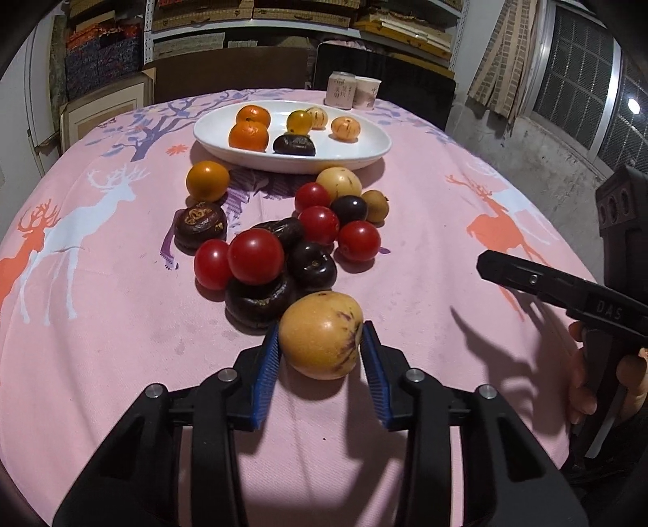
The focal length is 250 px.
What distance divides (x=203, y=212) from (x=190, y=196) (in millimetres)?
58

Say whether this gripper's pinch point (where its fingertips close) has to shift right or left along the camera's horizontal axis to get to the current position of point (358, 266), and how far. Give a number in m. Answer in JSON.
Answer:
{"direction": "right", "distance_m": 0.028}

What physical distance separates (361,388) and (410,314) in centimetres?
6.2

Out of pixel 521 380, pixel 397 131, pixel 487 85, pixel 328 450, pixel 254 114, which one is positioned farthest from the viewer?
pixel 487 85

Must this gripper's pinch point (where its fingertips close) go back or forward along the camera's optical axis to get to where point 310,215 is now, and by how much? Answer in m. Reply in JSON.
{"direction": "forward", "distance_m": 0.043}

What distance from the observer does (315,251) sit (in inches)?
5.72

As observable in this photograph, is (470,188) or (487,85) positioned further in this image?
(487,85)

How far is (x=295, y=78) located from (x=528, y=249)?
4.539 ft

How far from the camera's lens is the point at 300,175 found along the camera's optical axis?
24.8cm

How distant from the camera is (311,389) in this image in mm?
118

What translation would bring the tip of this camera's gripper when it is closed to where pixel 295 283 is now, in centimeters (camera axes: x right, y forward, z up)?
(-1.4, 1.0, 2.6)

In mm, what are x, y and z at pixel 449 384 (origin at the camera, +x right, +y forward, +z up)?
(79, 126, -71)

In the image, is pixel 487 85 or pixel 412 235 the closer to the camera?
pixel 412 235

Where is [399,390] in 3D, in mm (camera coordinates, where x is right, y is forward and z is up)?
(26, 73, -41)

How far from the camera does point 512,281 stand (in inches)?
4.50

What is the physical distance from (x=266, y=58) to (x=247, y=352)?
1450mm

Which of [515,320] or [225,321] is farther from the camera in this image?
[515,320]

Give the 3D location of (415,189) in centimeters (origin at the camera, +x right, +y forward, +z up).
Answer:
(11.5, 27.5, 9.3)

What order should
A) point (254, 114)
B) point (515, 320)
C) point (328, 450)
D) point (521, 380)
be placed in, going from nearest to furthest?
1. point (328, 450)
2. point (521, 380)
3. point (515, 320)
4. point (254, 114)

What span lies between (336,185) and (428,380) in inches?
6.67

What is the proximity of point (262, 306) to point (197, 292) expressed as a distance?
5.2 cm

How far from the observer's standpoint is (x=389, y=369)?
82 mm

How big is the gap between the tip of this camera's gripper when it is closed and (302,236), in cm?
6.0

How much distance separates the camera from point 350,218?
184 mm

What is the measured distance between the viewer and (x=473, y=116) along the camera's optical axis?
1.245m

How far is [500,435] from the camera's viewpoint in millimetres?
44

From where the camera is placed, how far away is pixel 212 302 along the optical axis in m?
0.142
